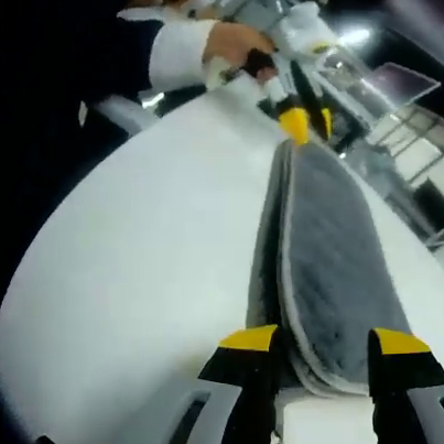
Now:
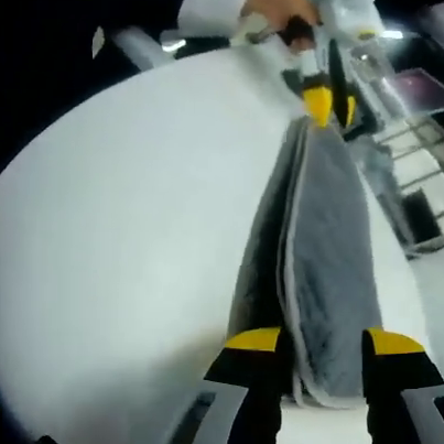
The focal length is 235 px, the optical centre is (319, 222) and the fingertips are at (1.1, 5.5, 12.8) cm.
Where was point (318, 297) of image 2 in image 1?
[323, 294]
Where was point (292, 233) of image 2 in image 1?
[287, 244]
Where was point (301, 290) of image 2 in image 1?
[300, 291]
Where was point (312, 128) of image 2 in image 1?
[295, 147]
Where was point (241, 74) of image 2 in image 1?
[219, 115]
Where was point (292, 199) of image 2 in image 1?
[284, 215]
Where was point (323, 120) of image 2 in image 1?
[303, 138]
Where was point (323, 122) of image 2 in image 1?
[304, 140]
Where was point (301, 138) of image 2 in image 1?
[286, 159]
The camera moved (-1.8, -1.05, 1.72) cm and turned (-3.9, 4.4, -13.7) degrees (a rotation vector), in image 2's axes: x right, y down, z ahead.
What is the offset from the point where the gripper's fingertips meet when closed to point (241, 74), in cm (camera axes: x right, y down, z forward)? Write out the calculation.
Match in image 1: (219, 115)
Lens distortion: too large to triangulate
Estimated depth ≈ 22.2 cm
Right of the camera ≈ -9.0 cm
Down from the camera ≈ -17.2 cm
Offset = (right, down, depth) − fingertips = (-9.0, -17.2, 22.2) − (1.1, 5.5, 12.8) = (-10.1, -22.7, 9.4) cm
Would the fingertips close on that exact spot? no
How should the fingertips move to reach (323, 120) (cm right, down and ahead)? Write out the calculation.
Match in image 1: (303, 138)
Lens distortion: small
Corrected for the turn = (303, 138) rotated by (3.9, -4.4, 13.7) degrees = (307, 115)
Shift in x = 307 − 323 = -16 px
Pixels from centre = 307 − 319 = -12 px
Depth = (focal length × move right − pixels from centre × move ahead) ÷ shift = (235 × (-1.8) − (-12) × 1.72) ÷ (-16) = (-423 − (-20.64)) ÷ (-16) = -402.36 ÷ (-16) = 25.1 cm
Right of the camera ≈ 0.4 cm
Down from the camera ≈ -11.7 cm
Offset = (right, down, depth) − fingertips = (0.4, -11.7, 25.1) − (1.1, 5.5, 12.8) = (-0.7, -17.2, 12.3) cm
Would the fingertips close on that exact spot? no
